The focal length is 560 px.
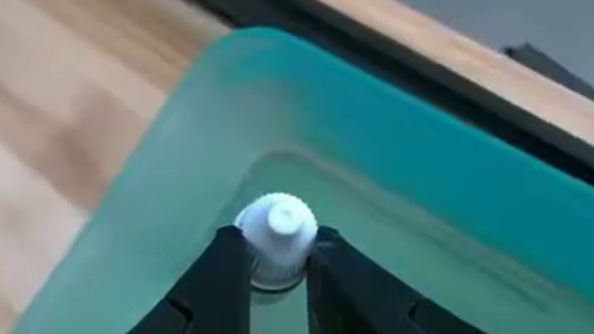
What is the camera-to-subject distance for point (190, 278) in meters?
0.081

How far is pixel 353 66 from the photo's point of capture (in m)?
0.205

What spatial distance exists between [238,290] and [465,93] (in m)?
0.142

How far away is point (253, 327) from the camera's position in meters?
0.191

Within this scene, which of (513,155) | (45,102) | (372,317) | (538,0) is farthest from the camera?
(538,0)

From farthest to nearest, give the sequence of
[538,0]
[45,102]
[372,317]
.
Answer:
[538,0], [45,102], [372,317]

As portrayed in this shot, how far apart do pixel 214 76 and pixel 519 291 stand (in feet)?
0.435

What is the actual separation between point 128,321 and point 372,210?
96mm

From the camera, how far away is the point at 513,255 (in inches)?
7.60

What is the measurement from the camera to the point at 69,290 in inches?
7.86

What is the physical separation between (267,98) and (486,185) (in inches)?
3.29

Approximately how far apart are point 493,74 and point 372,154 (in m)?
0.050

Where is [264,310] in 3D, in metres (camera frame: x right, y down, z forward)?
(-0.012, 0.049, 0.193)

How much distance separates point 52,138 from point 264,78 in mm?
90

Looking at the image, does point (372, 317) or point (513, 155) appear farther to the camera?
point (513, 155)

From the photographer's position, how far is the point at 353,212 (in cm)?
20.2

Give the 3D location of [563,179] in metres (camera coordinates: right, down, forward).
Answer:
(0.082, 0.004, 0.184)

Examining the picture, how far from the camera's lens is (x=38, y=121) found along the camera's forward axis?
8.72 inches

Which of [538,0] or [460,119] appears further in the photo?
[538,0]

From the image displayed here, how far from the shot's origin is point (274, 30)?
0.211 meters

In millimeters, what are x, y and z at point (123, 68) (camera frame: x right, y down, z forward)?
(-73, -42, 225)

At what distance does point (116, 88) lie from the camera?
223mm

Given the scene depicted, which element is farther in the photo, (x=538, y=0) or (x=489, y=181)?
(x=538, y=0)
